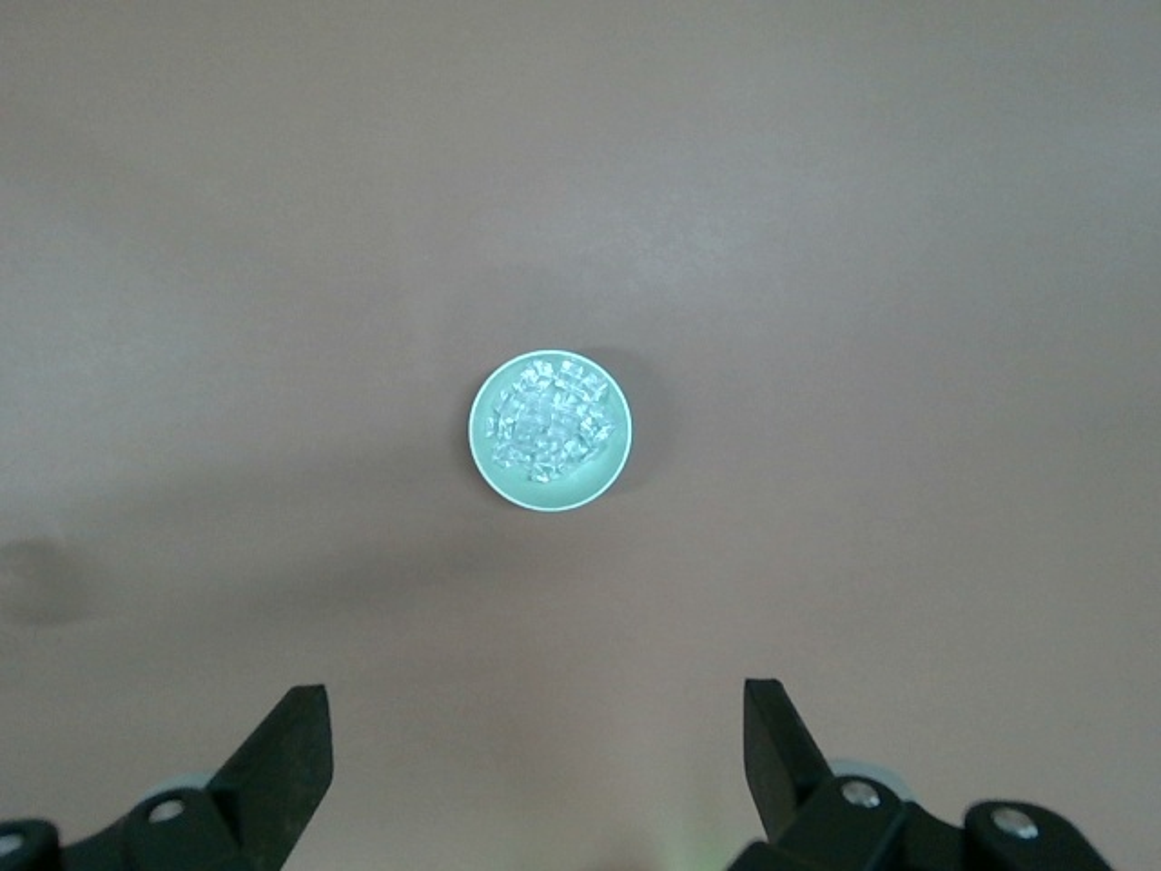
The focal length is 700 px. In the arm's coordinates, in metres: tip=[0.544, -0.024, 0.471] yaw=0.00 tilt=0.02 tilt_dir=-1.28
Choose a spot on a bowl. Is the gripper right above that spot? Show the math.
Bowl: at (619, 463)
Spot straight below the gripper: (563, 434)
Gap right in the picture ≈ 0.047 m
Gap up in the picture ≈ -0.022 m
Picture right, in the arm's axes = (cos(yaw), sin(yaw)) = (cos(0.00), sin(0.00)) = (1.000, 0.000)
Picture up, in the arm's axes = (-sin(yaw), cos(yaw)) = (0.000, 1.000)
Move = gap right × picture right + gap up × picture up = 0.047 × (1.000, 0.000) + (-0.022) × (0.000, 1.000) = (0.047, -0.022) m
New position = tip + move = (0.544, -0.024) + (0.047, -0.022) = (0.591, -0.046) m
Length of the move = √(0.047² + (-0.022)²) = 0.052 m
Lined up (within 0.02 m)? 0.052 ≥ 0.02, so no
